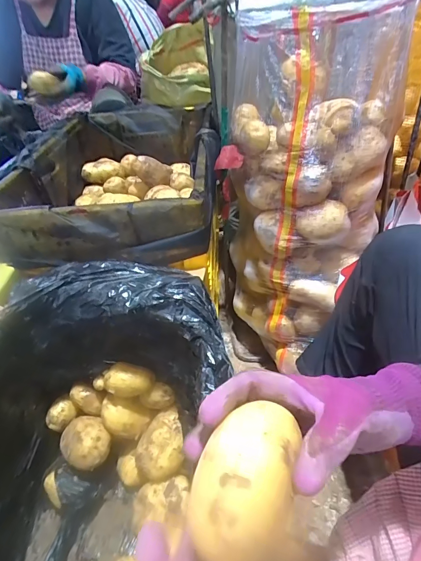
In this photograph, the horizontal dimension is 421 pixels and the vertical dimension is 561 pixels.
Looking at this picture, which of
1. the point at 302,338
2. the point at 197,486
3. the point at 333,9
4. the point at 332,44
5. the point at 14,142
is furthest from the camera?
the point at 14,142

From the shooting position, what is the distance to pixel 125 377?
0.559 metres

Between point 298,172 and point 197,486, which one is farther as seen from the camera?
point 298,172

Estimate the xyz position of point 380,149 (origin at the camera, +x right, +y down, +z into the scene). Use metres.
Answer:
(0.290, -0.224, 0.589)

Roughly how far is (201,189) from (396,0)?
397mm

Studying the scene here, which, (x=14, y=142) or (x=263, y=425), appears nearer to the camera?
(x=263, y=425)

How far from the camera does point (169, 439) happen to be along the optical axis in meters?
0.567

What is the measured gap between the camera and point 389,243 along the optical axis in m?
0.474

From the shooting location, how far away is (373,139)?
0.591 meters

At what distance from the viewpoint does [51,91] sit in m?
0.972

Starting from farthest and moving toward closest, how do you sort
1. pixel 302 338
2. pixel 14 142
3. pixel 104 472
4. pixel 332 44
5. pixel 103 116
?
1. pixel 14 142
2. pixel 103 116
3. pixel 302 338
4. pixel 104 472
5. pixel 332 44

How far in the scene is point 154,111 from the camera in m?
1.049

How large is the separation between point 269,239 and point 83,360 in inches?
16.21

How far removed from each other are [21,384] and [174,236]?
0.331m

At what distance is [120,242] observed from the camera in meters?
0.606

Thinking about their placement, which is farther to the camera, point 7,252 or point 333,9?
point 7,252

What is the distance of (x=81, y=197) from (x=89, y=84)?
16.95 inches

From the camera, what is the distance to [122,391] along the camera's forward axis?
0.563 meters

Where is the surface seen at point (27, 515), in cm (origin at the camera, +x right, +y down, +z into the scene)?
(-30.0, 38.5, 56.6)

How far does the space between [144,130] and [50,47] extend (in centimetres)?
56.7

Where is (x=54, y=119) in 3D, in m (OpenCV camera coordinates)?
(-0.622, -0.643, 1.375)

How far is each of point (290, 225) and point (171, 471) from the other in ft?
1.566

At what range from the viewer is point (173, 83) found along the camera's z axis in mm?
1029
